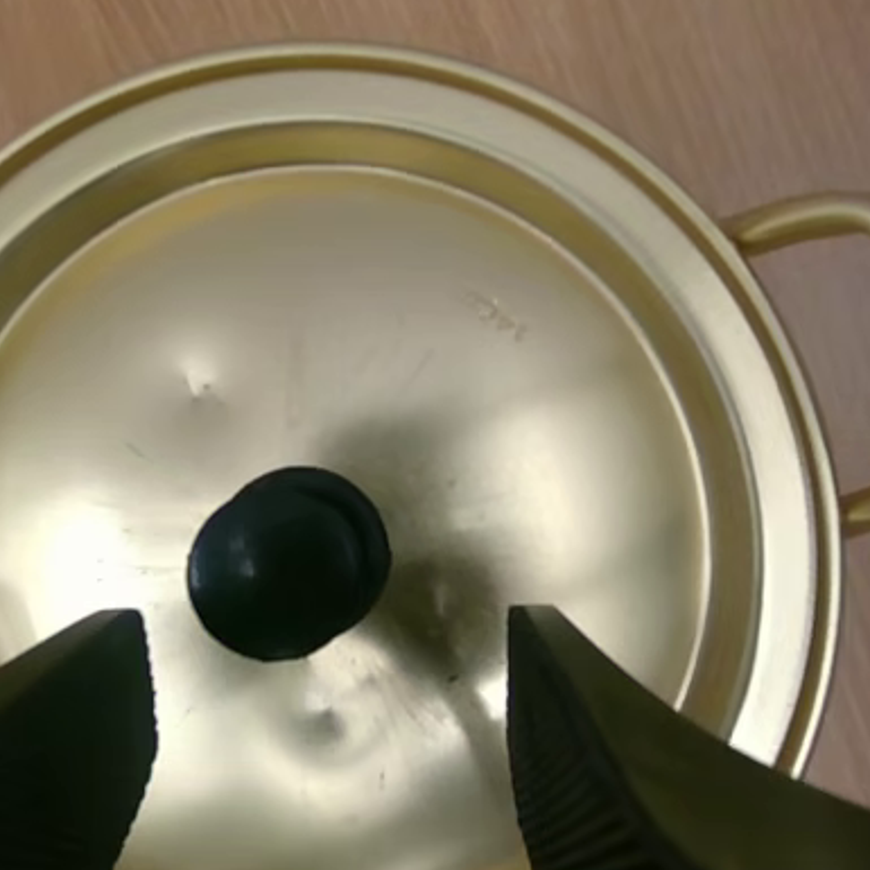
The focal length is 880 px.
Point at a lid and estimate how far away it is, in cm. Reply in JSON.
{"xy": [364, 263], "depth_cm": 15.1}
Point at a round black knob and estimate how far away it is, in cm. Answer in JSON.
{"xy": [288, 566], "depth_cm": 11.5}
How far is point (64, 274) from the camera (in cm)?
15.5
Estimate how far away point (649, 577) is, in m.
0.147
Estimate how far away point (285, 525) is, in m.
0.116
